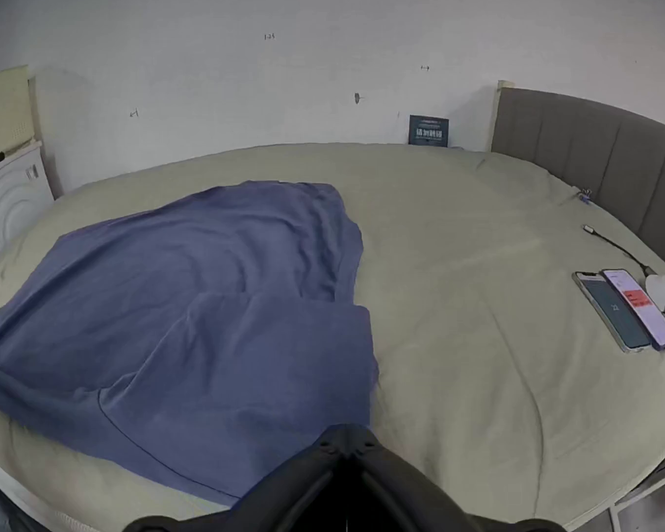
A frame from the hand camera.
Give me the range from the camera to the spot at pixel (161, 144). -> Approximately 1.036 m.
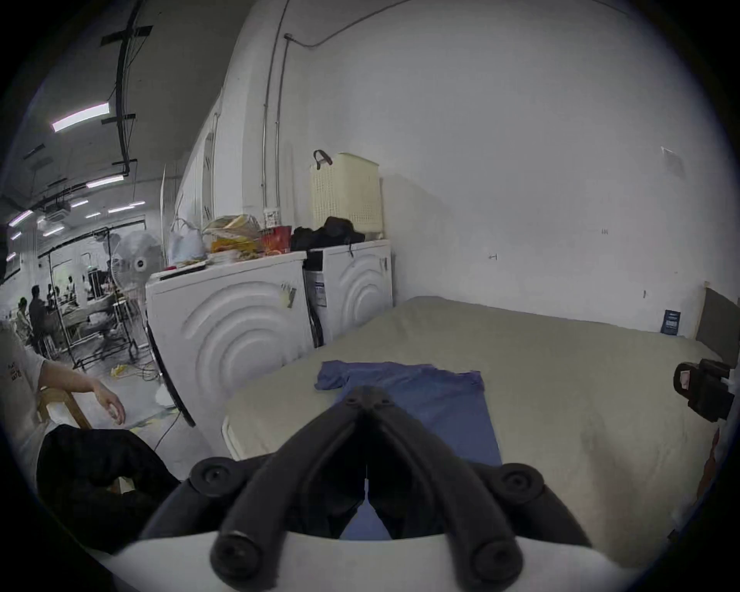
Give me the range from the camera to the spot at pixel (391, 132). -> Approximately 1.196 m.
